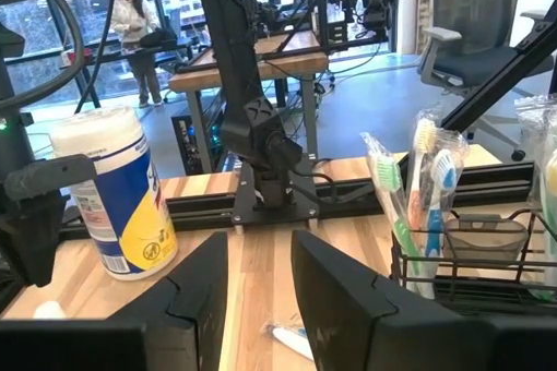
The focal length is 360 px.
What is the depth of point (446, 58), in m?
2.258
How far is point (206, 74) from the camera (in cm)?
173.2
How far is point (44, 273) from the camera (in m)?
0.304
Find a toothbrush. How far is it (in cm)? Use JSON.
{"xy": [426, 130], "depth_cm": 28.8}
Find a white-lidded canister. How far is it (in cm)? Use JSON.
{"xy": [120, 201], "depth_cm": 41.7}
